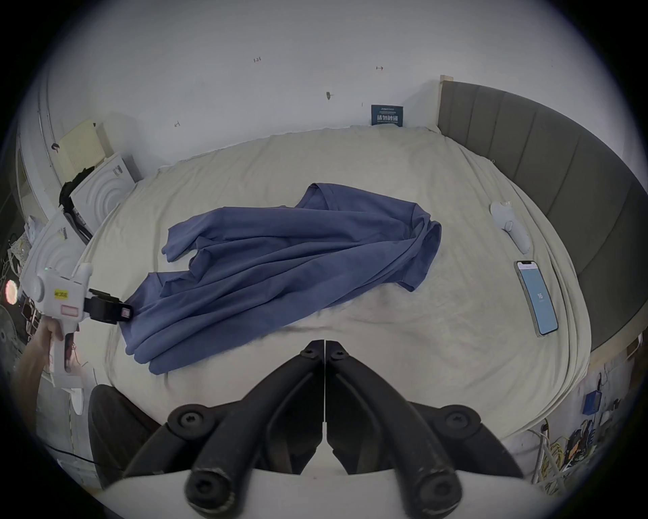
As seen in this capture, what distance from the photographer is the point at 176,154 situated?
969 mm

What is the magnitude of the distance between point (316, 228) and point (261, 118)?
1000 mm

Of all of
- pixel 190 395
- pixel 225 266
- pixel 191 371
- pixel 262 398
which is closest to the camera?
pixel 262 398

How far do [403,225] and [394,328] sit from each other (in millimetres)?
159

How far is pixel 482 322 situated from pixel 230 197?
57.8 cm

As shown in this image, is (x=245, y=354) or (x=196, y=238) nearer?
(x=245, y=354)

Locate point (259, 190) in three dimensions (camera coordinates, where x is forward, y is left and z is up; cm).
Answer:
(44.4, 16.3, 17.4)

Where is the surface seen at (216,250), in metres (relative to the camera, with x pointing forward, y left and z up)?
(0.284, 0.176, 0.016)

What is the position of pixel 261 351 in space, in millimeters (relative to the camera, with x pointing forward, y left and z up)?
(217, 79, -116)

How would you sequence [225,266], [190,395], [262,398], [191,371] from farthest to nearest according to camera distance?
1. [225,266]
2. [191,371]
3. [190,395]
4. [262,398]

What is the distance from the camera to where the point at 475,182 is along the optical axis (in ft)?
1.224

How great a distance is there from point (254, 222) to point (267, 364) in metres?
0.210

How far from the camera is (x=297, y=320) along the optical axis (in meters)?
0.234

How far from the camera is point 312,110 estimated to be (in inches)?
32.60

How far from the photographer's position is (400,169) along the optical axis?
1.430 ft

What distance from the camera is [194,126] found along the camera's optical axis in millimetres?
835

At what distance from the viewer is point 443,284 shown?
24.0cm

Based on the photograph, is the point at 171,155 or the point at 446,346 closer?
the point at 446,346

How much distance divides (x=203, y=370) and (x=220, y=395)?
0.146 ft

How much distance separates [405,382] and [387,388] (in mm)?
159

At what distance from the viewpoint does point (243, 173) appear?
0.534 meters

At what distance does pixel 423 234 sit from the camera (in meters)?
0.249

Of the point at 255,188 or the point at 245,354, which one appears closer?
the point at 245,354
